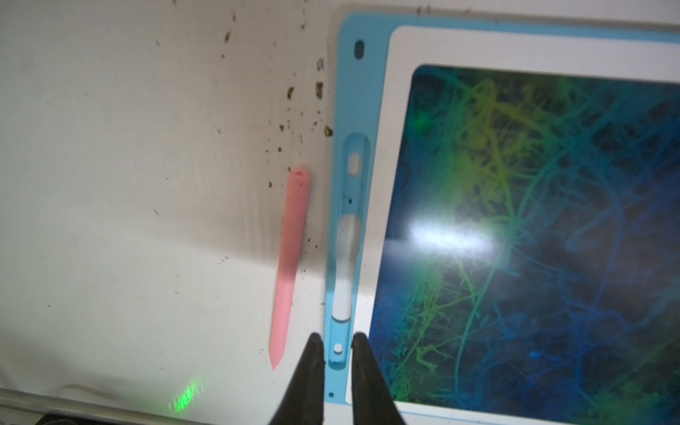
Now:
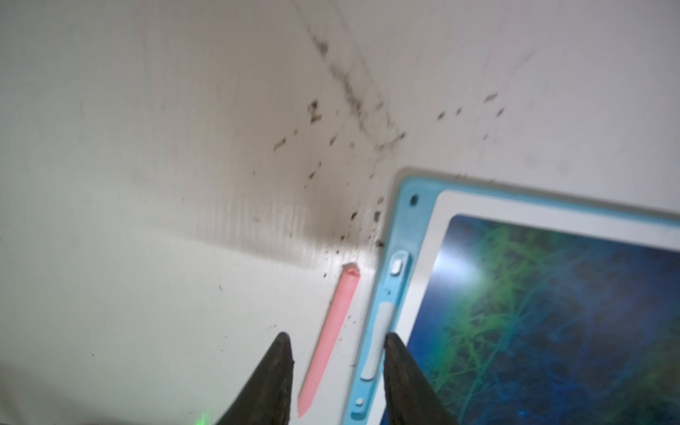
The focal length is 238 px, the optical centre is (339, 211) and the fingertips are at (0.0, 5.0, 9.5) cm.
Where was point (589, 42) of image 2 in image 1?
out of view
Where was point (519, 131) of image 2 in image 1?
out of view
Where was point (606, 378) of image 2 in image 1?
[644, 301]
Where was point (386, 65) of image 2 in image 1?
out of view
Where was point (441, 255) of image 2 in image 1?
[407, 134]
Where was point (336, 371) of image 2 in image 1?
[306, 310]
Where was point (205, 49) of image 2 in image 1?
out of view
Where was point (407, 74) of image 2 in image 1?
out of view
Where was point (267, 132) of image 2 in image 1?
out of view
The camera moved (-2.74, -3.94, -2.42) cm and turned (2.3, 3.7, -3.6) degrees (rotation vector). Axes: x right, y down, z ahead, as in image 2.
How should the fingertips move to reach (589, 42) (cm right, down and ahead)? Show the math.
Match in image 1: out of view, so can't triangulate
Depth by eye ≈ 8.2 cm
Right of the camera ≈ 8.6 cm
Down from the camera ≈ -5.5 cm
From the fingertips = (right, down, depth) - fingertips = (8.6, -5.5, 8.2) - (0.0, 5.0, 9.5) = (8.6, -10.5, -1.3) cm
Between the fingers? no
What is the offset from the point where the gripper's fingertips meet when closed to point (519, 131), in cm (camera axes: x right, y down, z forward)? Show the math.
Match in image 1: out of view, so can't triangulate
Depth by eye ≈ 9.3 cm
Right of the camera ≈ 7.1 cm
Down from the camera ≈ -2.9 cm
From the fingertips = (right, down, depth) - fingertips = (7.1, -2.9, 9.3) - (0.0, 5.0, 9.5) = (7.1, -7.9, -0.2) cm
Between the fingers? no
